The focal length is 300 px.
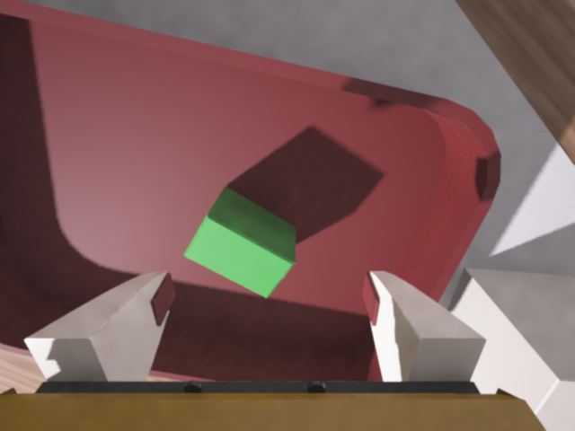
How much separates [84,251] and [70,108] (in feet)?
0.350

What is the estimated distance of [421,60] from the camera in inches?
6.74

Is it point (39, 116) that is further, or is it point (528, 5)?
point (39, 116)

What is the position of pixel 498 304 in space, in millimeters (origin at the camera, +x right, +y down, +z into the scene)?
(135, 57, 193)

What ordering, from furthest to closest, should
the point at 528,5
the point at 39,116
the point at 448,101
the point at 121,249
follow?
the point at 121,249
the point at 39,116
the point at 528,5
the point at 448,101

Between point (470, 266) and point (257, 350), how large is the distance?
7.16 inches

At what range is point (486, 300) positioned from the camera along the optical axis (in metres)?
0.202

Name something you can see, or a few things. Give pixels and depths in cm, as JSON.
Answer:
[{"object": "block", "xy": [244, 243], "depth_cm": 16.9}, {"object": "box", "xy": [524, 338], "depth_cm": 16.9}, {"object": "tray", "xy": [195, 130], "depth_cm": 18.9}]

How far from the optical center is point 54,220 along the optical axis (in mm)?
220

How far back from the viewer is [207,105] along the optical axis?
0.182m

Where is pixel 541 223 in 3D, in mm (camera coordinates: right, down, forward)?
(179, 5, 213)

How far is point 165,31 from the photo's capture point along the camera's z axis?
0.554 feet

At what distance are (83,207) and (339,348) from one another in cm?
23.3

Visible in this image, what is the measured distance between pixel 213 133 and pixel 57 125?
0.098 m

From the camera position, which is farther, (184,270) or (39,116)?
(184,270)

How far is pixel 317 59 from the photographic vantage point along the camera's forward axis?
0.566 ft

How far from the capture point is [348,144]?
19.0 cm

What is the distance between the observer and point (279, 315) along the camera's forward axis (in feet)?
0.830
